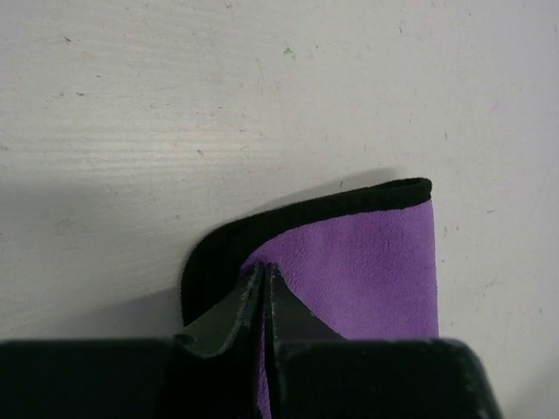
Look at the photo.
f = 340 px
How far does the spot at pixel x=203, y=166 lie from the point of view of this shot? 0.139 metres
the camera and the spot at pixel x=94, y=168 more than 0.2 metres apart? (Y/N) N
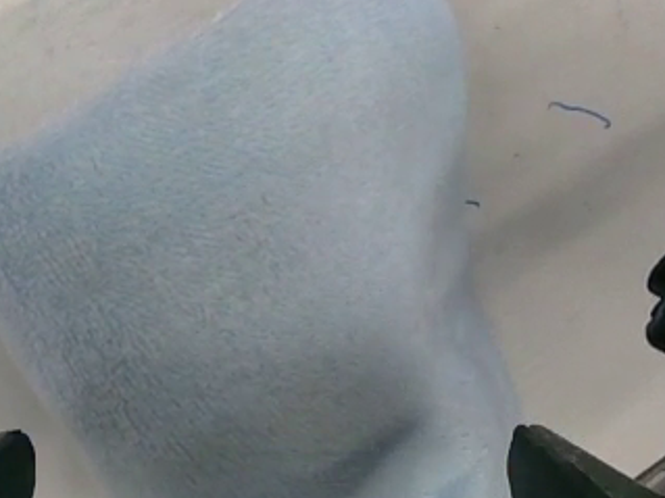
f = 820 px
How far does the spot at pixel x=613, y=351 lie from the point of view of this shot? 0.274 metres
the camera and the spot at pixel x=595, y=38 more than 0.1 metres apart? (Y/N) Y
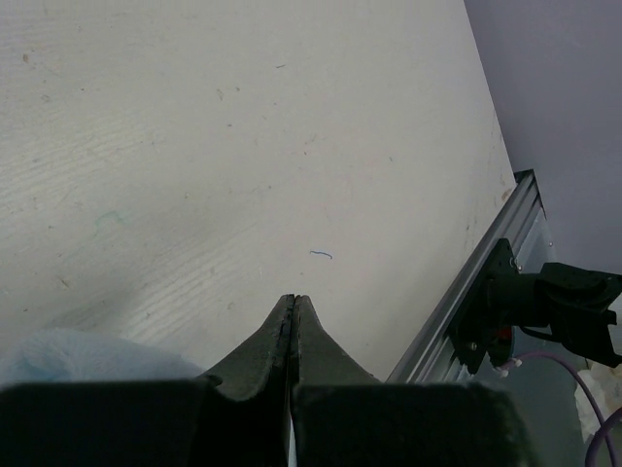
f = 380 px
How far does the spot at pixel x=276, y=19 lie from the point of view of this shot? 0.283 metres
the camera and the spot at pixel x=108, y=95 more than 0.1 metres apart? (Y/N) Y
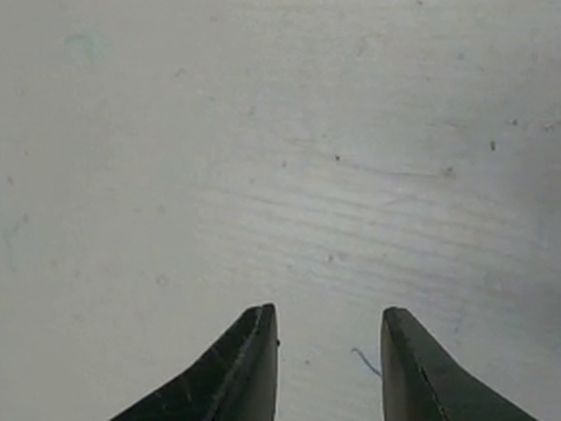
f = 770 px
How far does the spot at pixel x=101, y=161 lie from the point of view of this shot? 0.273 metres
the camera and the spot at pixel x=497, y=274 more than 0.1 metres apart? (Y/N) Y
